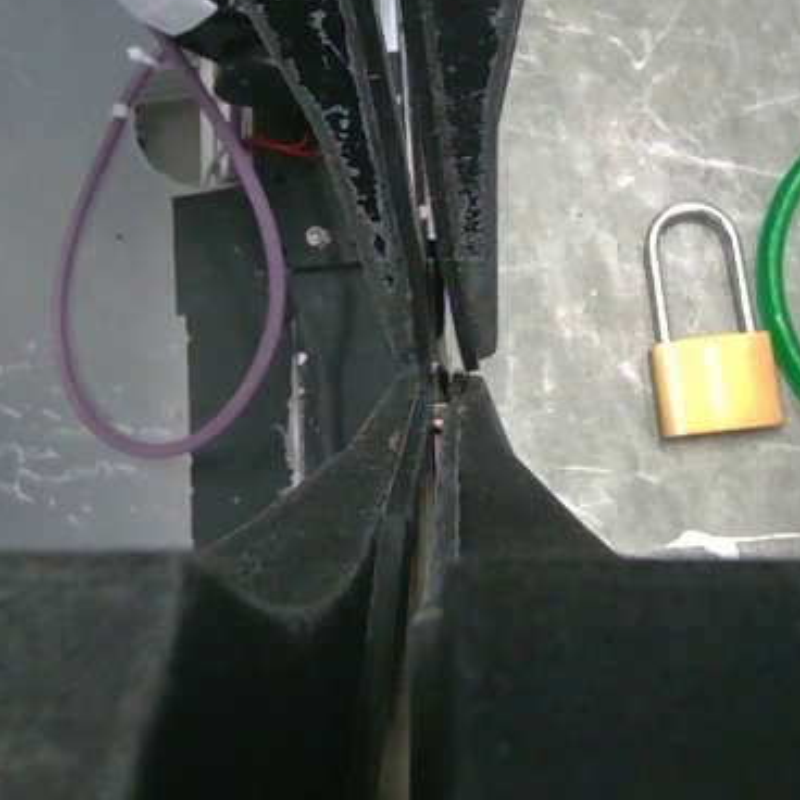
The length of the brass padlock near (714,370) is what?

approximately 116 millimeters

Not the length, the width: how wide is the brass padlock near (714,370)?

approximately 48 millimeters

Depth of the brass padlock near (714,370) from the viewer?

approximately 441 millimeters

